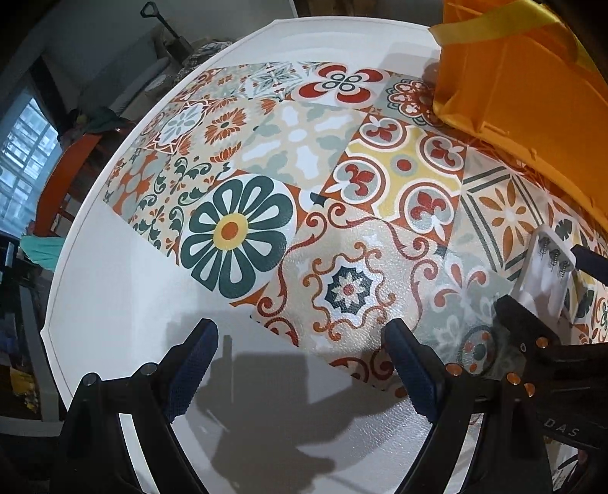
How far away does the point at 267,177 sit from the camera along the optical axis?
0.175m

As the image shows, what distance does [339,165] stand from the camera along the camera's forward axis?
16.5 centimetres

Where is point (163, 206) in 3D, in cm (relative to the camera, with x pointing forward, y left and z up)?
(19.5, 13.4, 4.0)

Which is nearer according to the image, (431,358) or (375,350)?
(431,358)

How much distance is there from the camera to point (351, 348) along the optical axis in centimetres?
12.0

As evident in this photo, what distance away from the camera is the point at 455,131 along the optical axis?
157mm

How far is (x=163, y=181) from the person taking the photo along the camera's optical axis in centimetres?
21.0

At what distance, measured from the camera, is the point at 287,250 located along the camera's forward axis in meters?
0.149

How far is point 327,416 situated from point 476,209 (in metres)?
0.165

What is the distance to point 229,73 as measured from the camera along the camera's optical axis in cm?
28.2

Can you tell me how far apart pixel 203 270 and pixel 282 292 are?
63mm

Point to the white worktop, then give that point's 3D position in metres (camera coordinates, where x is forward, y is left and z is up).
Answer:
[112, 304], at (0.171, 0.190, -0.054)

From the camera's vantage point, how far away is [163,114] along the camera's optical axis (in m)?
0.284

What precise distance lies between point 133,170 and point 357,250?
0.974ft

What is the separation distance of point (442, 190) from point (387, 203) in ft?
0.144

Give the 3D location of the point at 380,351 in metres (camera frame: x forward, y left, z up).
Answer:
(0.116, -0.042, -0.057)

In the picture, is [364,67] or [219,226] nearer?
[219,226]
